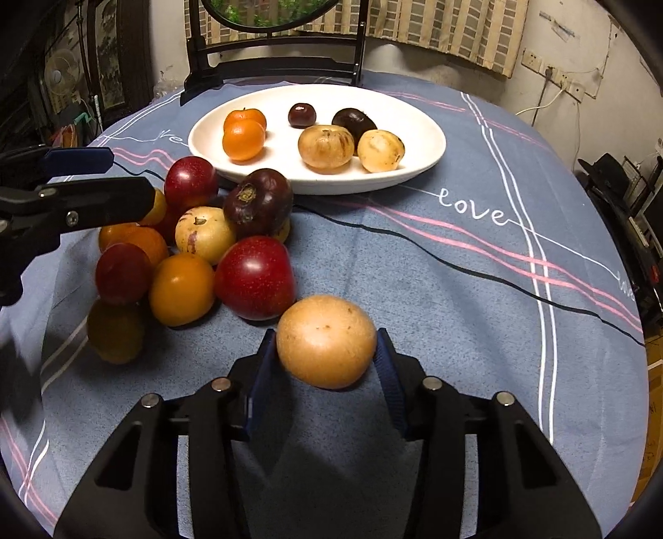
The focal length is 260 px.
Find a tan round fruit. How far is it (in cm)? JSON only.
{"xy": [325, 337], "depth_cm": 9.9}
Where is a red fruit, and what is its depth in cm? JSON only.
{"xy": [254, 279], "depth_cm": 10.9}
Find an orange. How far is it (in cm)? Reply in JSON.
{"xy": [243, 141], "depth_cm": 18.5}
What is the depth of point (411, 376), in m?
0.083
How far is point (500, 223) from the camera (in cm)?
17.7
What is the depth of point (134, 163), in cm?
22.9
